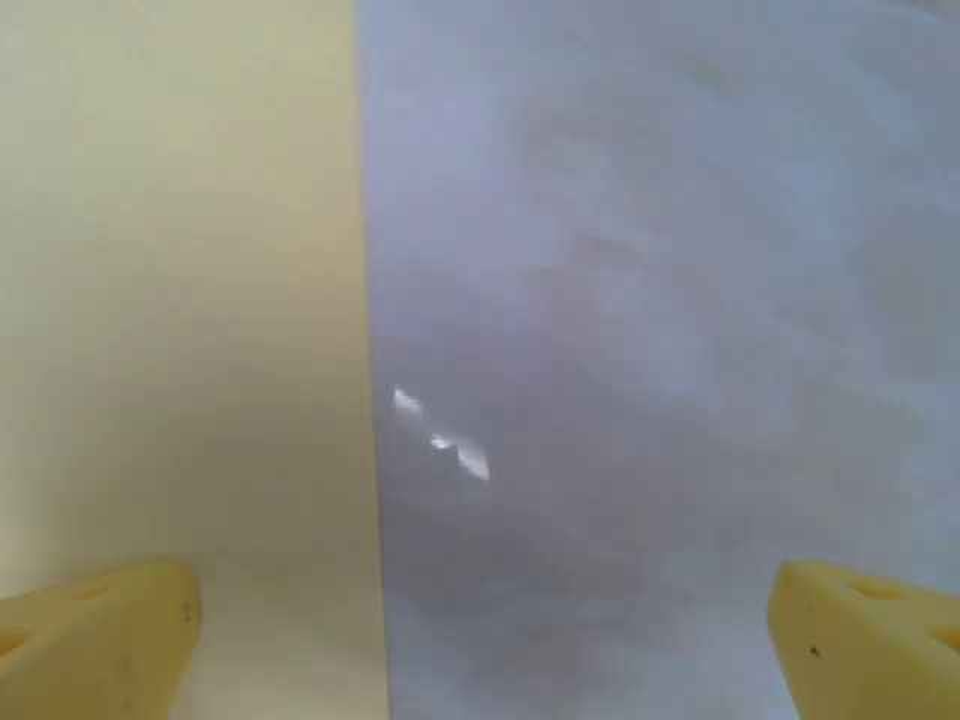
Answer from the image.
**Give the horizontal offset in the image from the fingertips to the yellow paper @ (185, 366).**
left: 4.5 cm

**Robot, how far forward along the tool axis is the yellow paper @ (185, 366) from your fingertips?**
~1.1 cm

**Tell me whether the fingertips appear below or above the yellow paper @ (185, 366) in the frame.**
below

